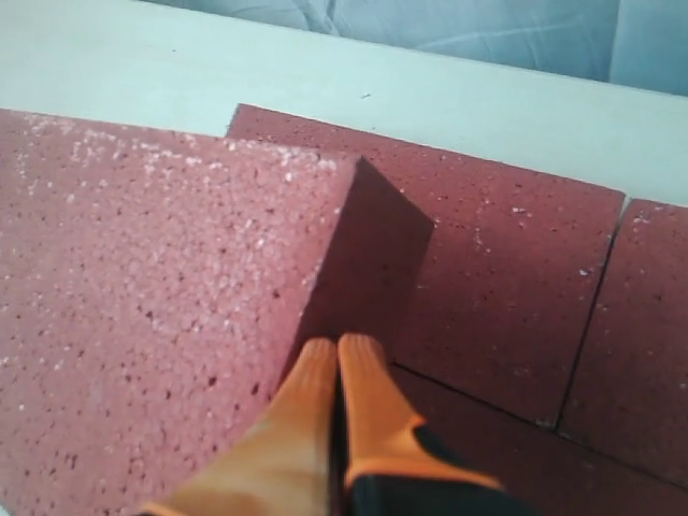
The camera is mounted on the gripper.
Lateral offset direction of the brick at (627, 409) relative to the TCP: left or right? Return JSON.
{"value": "right"}
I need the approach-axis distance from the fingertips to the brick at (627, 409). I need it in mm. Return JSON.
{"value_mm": 87}
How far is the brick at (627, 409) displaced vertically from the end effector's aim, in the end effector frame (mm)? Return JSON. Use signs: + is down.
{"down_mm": 78}
